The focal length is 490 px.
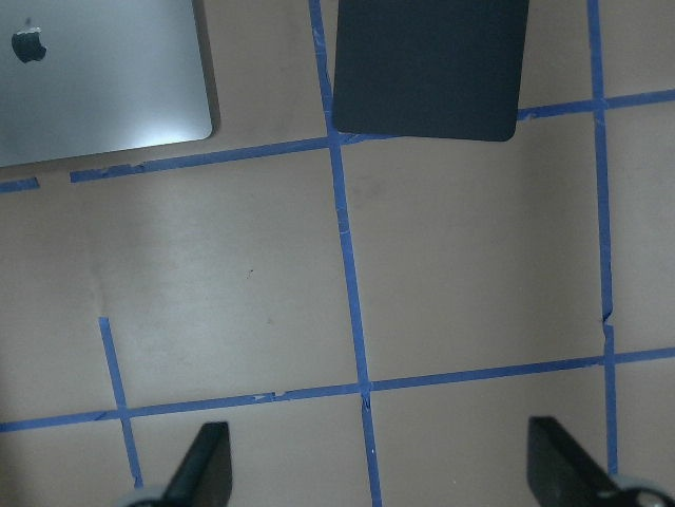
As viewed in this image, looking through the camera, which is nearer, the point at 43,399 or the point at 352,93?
the point at 352,93

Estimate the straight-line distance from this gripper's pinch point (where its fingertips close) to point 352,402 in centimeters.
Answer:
34.0

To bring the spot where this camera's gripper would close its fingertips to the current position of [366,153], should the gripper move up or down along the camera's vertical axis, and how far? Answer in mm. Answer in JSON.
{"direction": "up", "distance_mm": 149}

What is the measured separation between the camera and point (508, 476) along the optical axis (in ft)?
1.623

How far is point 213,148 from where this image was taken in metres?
0.452

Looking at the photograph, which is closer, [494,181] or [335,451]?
[494,181]

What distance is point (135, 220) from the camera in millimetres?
466

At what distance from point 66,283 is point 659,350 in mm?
577

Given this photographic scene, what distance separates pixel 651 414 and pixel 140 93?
573mm

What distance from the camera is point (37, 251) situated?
475 millimetres

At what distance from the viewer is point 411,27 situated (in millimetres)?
429

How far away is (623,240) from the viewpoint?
454 millimetres

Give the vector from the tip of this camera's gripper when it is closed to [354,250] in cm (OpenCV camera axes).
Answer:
(0.3, -6.0, 30.4)

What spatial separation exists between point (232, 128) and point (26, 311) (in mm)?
275

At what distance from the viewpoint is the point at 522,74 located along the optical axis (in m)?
0.434

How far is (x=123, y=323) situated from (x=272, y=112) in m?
0.251

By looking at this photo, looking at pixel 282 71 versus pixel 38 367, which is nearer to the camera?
pixel 282 71

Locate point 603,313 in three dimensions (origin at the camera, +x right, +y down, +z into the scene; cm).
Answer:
(25.1, 5.7, 46.6)

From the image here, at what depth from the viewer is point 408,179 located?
45.2cm

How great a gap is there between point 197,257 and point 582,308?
37.0 cm

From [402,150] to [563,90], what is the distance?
0.496 ft

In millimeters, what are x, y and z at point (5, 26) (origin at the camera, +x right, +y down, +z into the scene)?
(-300, -203, 436)

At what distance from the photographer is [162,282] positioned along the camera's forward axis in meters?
0.475

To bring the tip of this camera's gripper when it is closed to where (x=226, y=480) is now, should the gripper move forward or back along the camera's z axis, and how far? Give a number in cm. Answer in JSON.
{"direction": "back", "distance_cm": 2.0}

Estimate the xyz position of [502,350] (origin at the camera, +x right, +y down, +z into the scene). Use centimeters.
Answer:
(15.7, 9.3, 47.4)
